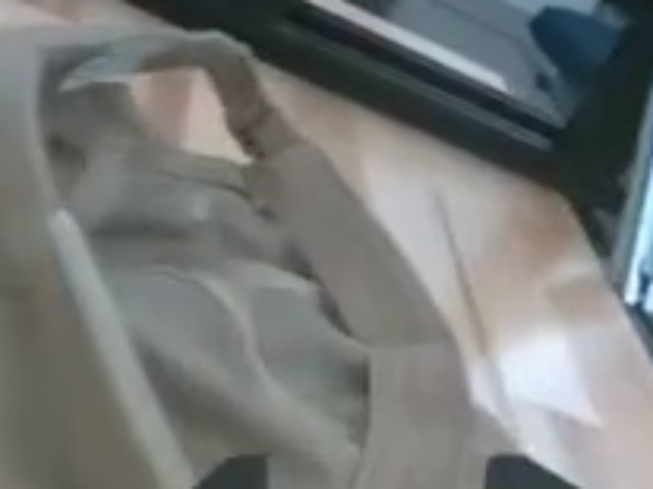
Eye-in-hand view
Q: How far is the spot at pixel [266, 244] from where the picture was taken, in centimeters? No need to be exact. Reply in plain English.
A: It's roughly 36 cm from the lens.
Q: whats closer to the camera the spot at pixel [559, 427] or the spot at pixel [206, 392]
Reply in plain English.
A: It looks like the spot at pixel [206, 392] is nearer.
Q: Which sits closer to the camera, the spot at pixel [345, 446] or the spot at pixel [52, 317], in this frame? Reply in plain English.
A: That's the spot at pixel [52, 317].
